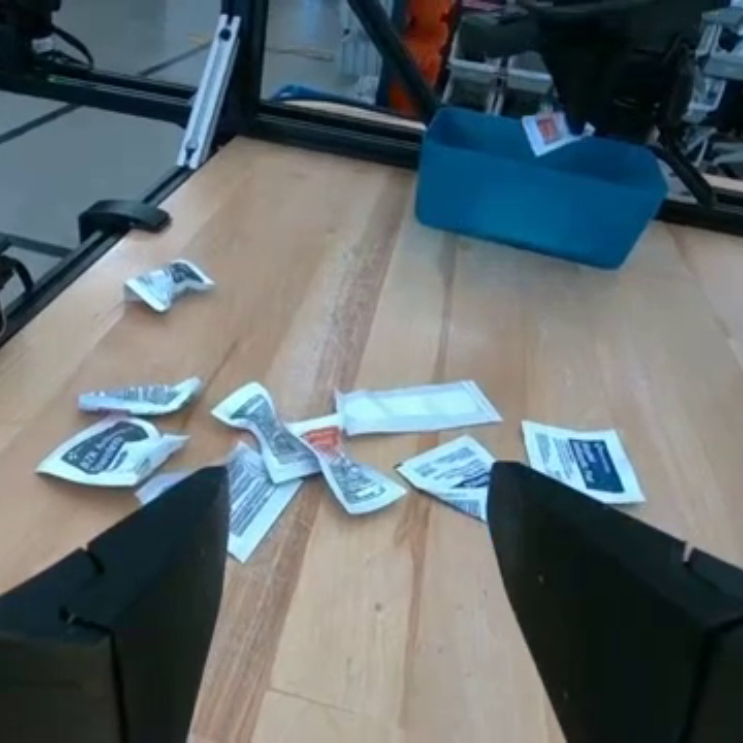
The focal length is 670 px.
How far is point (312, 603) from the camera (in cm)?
25.2
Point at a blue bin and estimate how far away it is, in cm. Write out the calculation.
Position in the image: (566, 205)
Endpoints: (421, 159), (656, 215)
Span in the image = sqrt((656 - 421)^2 + (215 - 159)^2) = 242 px
Actual span ≈ 17.7 cm
Distance = focal length * actual span / span in the image = 670 * 17.7 / 242 = 49.0 cm
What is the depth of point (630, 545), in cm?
7.4
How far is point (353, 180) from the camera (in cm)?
60.9
